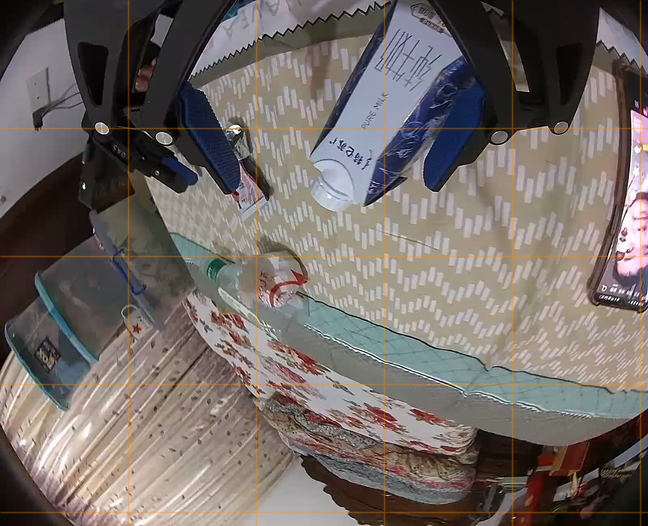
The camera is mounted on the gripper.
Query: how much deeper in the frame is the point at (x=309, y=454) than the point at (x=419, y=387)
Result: 146 cm.
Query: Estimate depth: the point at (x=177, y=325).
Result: 126 cm.
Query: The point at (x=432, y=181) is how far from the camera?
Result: 10 cm.
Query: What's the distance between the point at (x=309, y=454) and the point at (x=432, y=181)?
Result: 258 cm.
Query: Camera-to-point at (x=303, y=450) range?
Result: 167 cm.
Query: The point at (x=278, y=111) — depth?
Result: 18 cm.
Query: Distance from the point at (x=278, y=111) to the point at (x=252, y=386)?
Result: 167 cm.
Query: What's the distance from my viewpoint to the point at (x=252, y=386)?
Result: 143 cm.
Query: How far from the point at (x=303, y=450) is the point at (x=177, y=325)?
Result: 152 cm.
